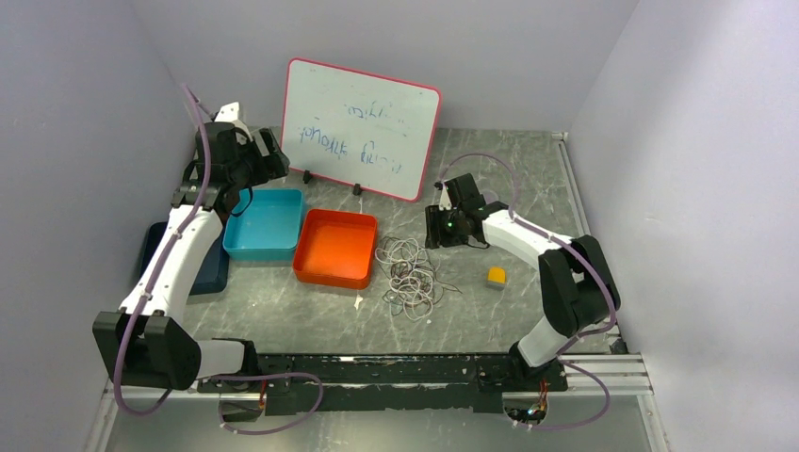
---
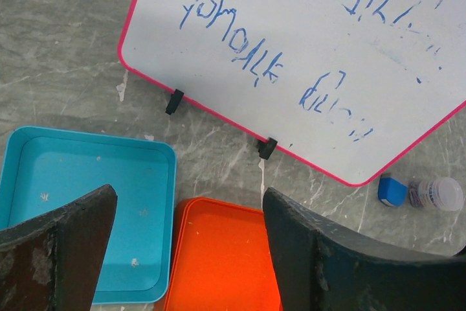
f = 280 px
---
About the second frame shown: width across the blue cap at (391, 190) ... 5 centimeters
